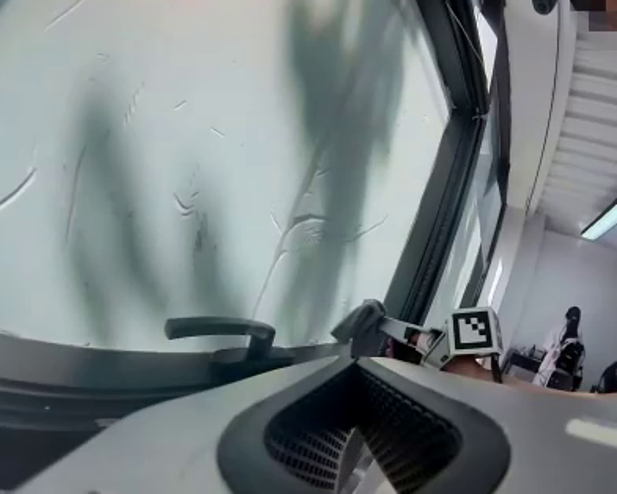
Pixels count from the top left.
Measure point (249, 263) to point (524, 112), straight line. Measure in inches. 80.7 inches
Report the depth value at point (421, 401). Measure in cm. 6.3 centimeters
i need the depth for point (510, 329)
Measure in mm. 2231 millimeters
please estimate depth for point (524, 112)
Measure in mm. 1124 millimeters
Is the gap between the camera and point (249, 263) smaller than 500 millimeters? Yes
